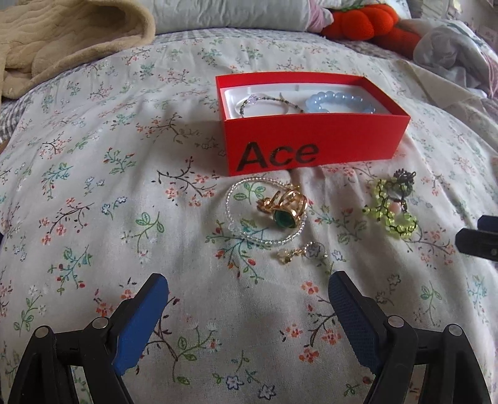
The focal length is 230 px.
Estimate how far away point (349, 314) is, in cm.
8.5
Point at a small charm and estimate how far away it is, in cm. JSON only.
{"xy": [391, 192], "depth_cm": 18.3}
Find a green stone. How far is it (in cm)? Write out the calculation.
Position in the image: (282, 218)
Endpoints: (273, 217), (295, 221)
Apparent size = √((295 − 273)² + (221 − 217)²) = 22 px
Real size ≈ 1.7 cm
Distance = focal length × real size ÷ apparent size = 230 × 1.7 ÷ 22 = 17.8 cm
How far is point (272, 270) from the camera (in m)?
0.145
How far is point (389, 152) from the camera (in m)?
0.206
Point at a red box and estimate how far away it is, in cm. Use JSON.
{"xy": [268, 142], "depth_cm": 17.5}
